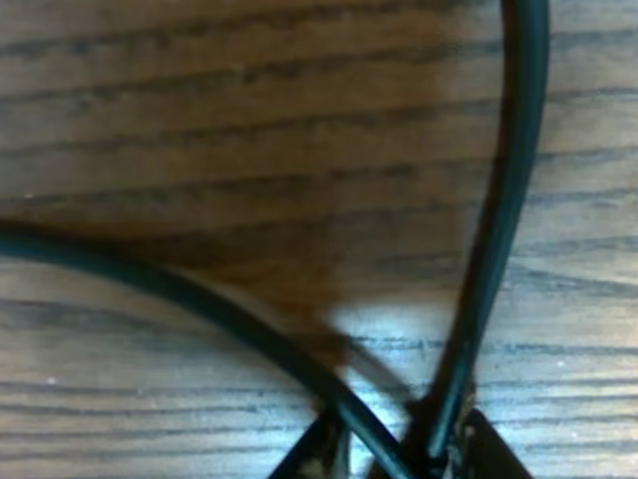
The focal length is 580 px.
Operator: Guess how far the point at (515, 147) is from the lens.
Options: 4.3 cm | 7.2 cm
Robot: 7.2 cm
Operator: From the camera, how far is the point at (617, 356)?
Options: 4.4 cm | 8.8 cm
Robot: 8.8 cm
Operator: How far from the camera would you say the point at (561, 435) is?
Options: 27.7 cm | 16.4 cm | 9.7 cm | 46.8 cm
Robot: 9.7 cm
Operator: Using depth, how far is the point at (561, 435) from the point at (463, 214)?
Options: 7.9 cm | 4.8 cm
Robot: 4.8 cm
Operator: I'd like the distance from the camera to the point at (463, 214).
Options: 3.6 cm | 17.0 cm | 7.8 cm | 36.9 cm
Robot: 7.8 cm
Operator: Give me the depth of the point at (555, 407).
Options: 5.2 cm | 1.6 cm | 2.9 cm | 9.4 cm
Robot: 9.4 cm
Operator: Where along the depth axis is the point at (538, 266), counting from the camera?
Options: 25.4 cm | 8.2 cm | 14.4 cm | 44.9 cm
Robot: 8.2 cm
